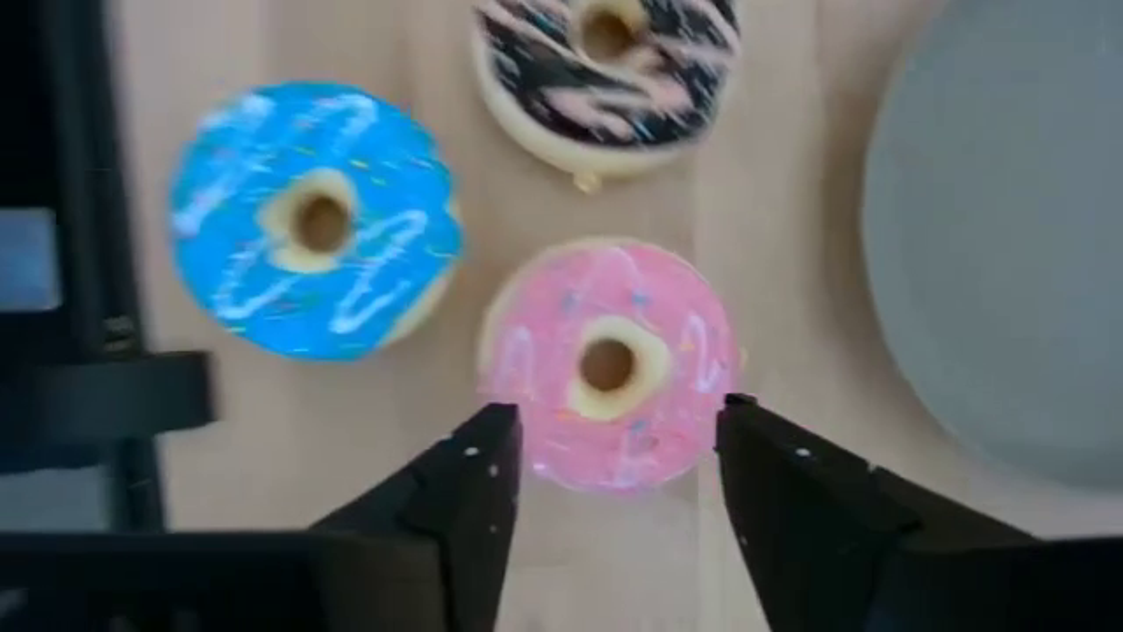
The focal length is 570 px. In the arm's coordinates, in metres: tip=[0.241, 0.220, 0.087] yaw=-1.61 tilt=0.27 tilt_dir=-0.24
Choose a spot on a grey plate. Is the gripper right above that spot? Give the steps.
Grey plate: pixel (992, 218)
Where the gripper would land: (583, 355)
Gap right in the picture ≈ 0.155 m
Gap up in the picture ≈ 0.046 m
Picture right, in the arm's axes = (cos(yaw), sin(yaw)) = (cos(-1.61), sin(-1.61)) = (-0.039, -0.999)
Picture up, in the arm's axes = (-sin(yaw), cos(yaw)) = (0.999, -0.039)
Move = gap right · picture right + gap up · picture up = 0.155 · (-0.039, -0.999) + 0.046 · (0.999, -0.039) = (0.040, -0.157) m
Target = tip + move = (0.241, 0.220) + (0.040, -0.157) = (0.281, 0.063) m
Distance to move = √(0.040² + (-0.157)²) = 0.162 m
Lined up (within 0.02 m)? 0.162 ≥ 0.02, so no
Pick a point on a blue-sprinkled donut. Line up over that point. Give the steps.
Blue-sprinkled donut: pixel (306, 141)
Where the gripper would land: (583, 355)
Gap right in the picture ≈ -0.081 m
Gap up in the picture ≈ 0.063 m
Picture right, in the arm's axes = (cos(yaw), sin(yaw)) = (cos(-1.61), sin(-1.61)) = (-0.039, -0.999)
Picture up, in the arm's axes = (-sin(yaw), cos(yaw)) = (0.999, -0.039)
Move = gap right · picture right + gap up · picture up = -0.081 · (-0.039, -0.999) + 0.063 · (0.999, -0.039) = (0.066, 0.078) m
Target = tip + move = (0.241, 0.220) + (0.066, 0.078) = (0.307, 0.298) m
Distance to move = √(0.066² + 0.078²) = 0.102 m
Lined up before moving (within 0.02 m)? 0.102 ≥ 0.02, so no
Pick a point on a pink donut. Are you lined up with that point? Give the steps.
Pink donut: pixel (609, 299)
Where the gripper would land: (583, 355)
Gap right in the picture ≈ 0.007 m
Gap up in the picture ≈ 0.017 m
Picture right, in the arm's axes = (cos(yaw), sin(yaw)) = (cos(-1.61), sin(-1.61)) = (-0.039, -0.999)
Picture up, in the arm's axes = (-sin(yaw), cos(yaw)) = (0.999, -0.039)
Move = gap right · picture right + gap up · picture up = 0.007 · (-0.039, -0.999) + 0.017 · (0.999, -0.039) = (0.017, -0.008) m
Target = tip + move = (0.241, 0.220) + (0.017, -0.008) = (0.258, 0.212) m
Distance to move = √(0.017² + (-0.008)²) = 0.019 m
Lined up (within 0.02 m)? 0.019 < 0.02, so yes
